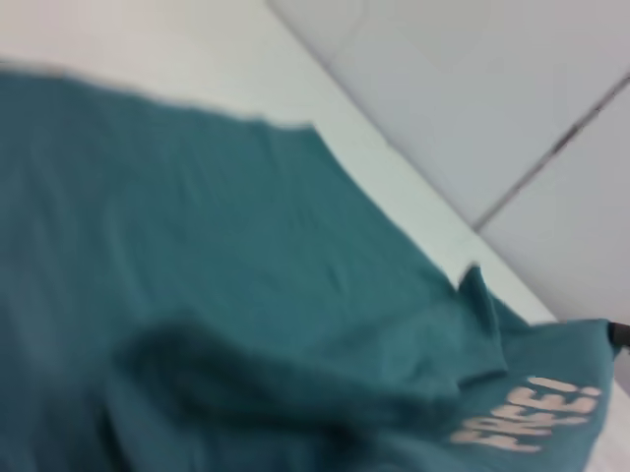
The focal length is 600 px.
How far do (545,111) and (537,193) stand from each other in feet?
0.374

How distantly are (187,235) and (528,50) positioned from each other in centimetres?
66.1

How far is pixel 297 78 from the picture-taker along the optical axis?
893 mm

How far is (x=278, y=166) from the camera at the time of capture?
0.582 meters

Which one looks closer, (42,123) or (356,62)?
(42,123)

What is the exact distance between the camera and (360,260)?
0.545 metres

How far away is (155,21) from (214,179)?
27.7 centimetres

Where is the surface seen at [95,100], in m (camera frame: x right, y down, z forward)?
(-0.155, -0.102, 0.441)

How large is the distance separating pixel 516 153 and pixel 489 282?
0.218 meters

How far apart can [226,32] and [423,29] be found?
0.328 metres

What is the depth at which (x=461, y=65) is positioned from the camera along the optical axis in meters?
0.916

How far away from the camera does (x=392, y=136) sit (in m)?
0.993

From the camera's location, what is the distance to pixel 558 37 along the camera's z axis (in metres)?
0.830

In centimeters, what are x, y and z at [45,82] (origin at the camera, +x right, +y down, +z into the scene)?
(-18.0, -10.9, 41.5)

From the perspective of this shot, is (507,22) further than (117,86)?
Yes

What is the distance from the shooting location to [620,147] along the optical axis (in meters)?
0.790

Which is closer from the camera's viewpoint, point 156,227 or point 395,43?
point 156,227

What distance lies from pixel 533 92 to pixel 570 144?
0.091 metres

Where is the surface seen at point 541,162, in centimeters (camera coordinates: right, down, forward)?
(32.8, -10.9, 84.9)

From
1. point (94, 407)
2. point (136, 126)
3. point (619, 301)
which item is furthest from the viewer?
point (619, 301)

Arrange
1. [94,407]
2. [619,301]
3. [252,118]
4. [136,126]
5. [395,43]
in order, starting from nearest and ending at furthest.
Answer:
[94,407] < [136,126] < [252,118] < [619,301] < [395,43]

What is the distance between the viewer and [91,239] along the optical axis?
0.329m

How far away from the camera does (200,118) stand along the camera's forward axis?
0.544 meters
